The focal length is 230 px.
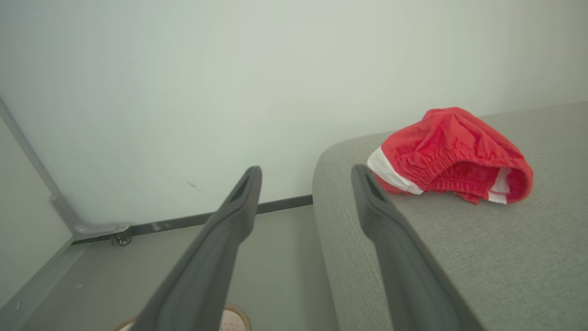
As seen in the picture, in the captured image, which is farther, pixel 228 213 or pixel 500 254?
pixel 500 254

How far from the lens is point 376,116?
787 mm

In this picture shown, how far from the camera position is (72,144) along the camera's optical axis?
0.73 meters

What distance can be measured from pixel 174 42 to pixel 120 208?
654mm

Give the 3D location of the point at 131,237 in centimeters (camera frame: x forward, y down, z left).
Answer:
(91.2, 29.4, 65.3)

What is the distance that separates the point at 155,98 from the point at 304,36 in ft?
1.60

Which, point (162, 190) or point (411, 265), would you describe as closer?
point (411, 265)

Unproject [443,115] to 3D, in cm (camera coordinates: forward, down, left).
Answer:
(27.8, -6.3, -18.7)

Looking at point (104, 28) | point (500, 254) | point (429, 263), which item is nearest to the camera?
point (429, 263)

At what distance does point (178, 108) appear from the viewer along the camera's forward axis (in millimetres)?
717

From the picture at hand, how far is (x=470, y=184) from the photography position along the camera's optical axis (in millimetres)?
280

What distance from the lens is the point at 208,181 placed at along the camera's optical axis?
849 millimetres

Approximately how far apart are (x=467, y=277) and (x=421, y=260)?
0.22m

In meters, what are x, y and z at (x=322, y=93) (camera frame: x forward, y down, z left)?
(0.734, -0.234, -0.097)

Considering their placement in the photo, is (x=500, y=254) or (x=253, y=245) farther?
(x=253, y=245)

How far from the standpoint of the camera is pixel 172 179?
0.83 meters

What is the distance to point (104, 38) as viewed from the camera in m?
0.61

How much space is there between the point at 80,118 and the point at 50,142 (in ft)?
0.50

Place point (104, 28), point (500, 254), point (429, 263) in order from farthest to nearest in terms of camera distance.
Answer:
point (104, 28) > point (500, 254) > point (429, 263)

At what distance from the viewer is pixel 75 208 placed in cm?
84.4

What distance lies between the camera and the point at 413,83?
0.74 m

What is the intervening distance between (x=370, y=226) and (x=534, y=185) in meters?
0.36

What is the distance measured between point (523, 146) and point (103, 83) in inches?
40.59
